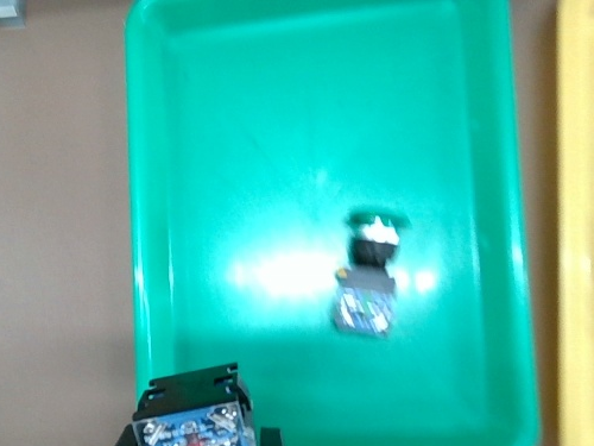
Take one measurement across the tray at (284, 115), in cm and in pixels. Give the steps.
Real size: about 24.8 cm
Edge pixels: (133, 242), (521, 230)
Size in pixels = sqrt((521 - 133)^2 + (242 - 230)^2) = 388 px
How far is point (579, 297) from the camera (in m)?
0.273
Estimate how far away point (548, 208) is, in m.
0.298
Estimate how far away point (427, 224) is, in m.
0.311
